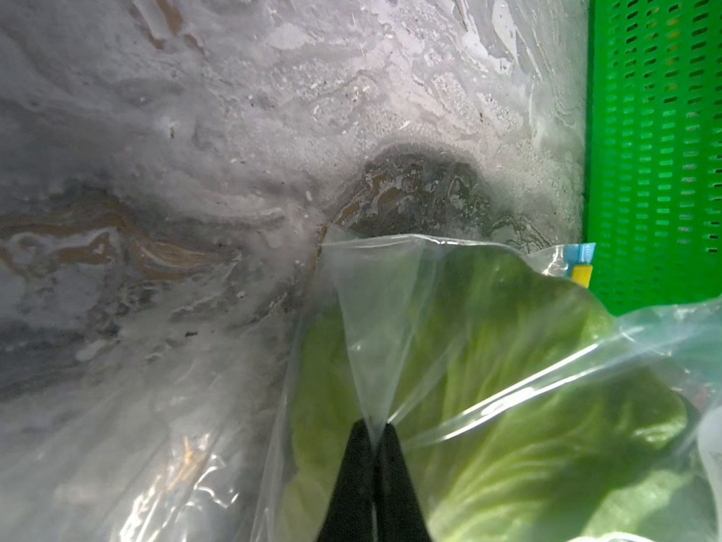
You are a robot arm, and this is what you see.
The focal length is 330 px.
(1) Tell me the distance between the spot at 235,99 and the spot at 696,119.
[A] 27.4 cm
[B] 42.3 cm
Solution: [A] 27.4 cm
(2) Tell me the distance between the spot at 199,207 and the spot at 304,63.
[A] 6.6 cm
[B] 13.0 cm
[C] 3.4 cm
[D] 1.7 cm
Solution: [A] 6.6 cm
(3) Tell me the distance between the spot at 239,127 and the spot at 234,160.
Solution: 1.1 cm
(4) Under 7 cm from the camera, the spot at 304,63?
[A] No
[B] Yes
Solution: [A] No
